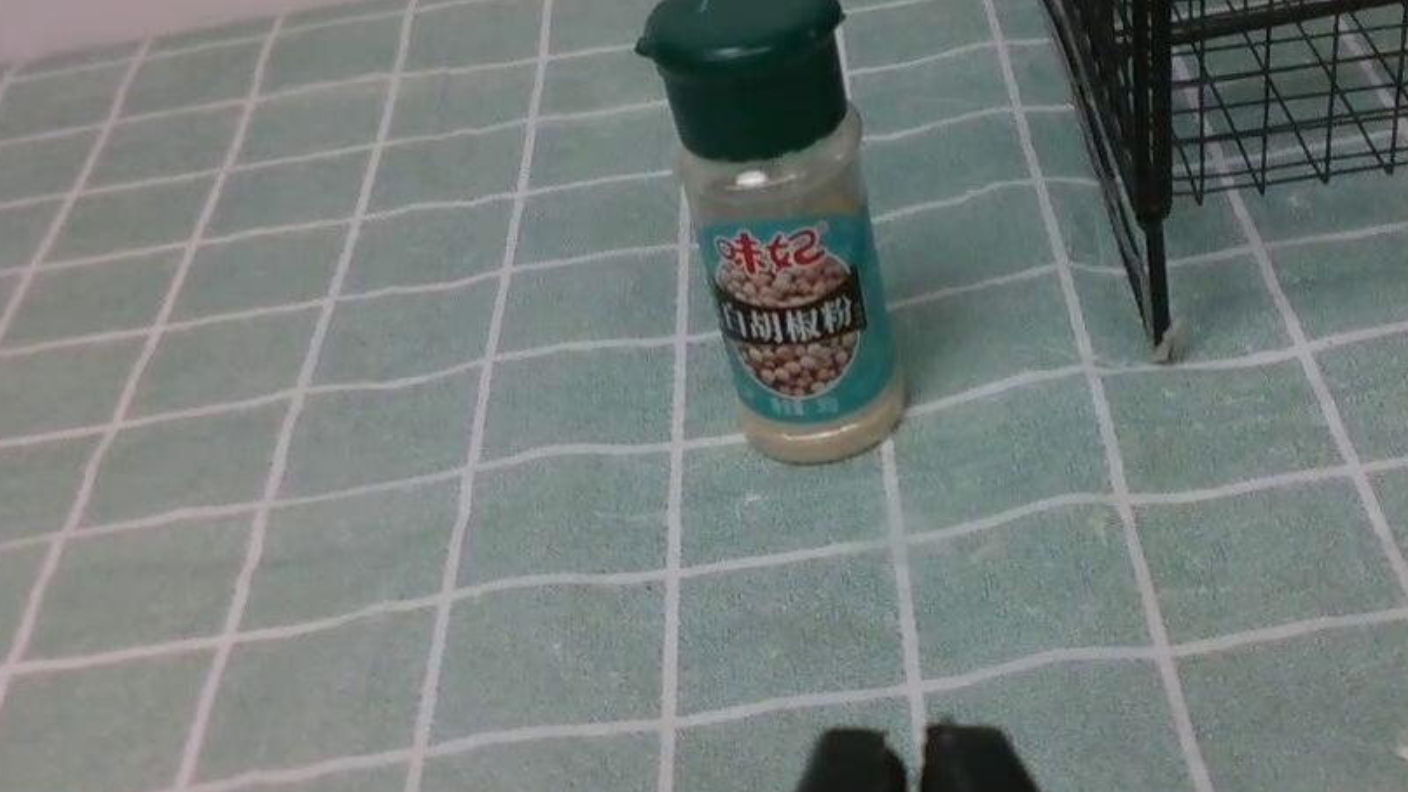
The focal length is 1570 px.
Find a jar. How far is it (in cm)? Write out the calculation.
Location: (781, 212)
Endpoints: (699, 237), (866, 190)
Span in pixels = √((866 - 699)² + (237 - 190)²) = 173 px
Real span ≈ 3.4 cm
Depth = focal length × real span / span in pixels = 1570 × 3.4 / 173 = 30.9 cm
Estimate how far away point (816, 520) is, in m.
0.334
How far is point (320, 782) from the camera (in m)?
0.298
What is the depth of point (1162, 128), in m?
0.323
